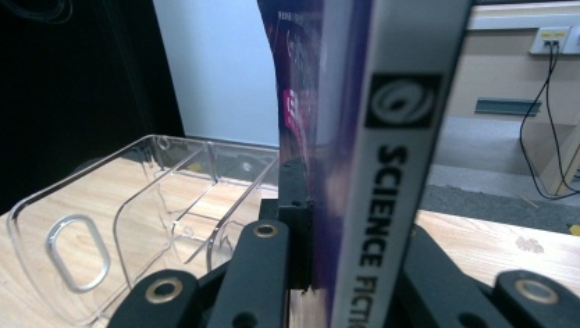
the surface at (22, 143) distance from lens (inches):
47.2
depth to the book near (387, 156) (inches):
1.5
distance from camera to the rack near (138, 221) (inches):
9.6
